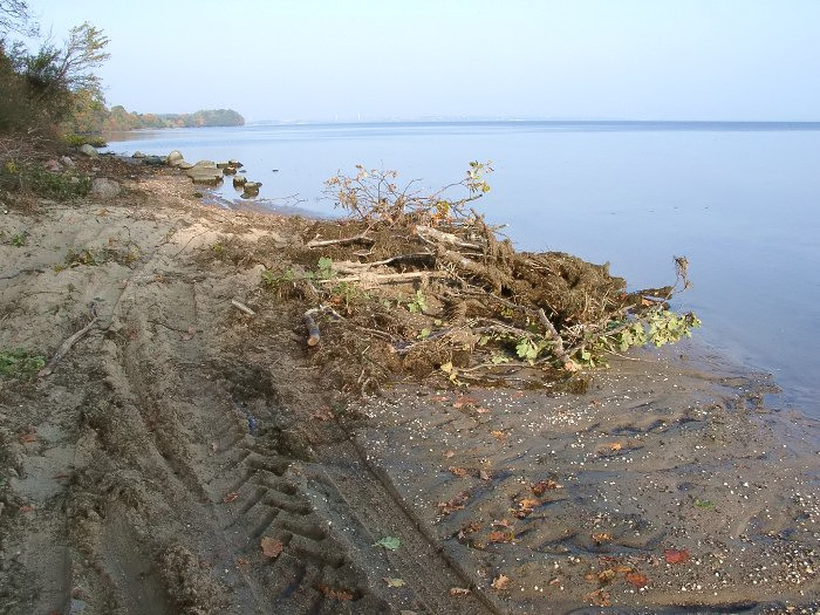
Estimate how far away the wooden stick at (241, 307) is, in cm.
711.3
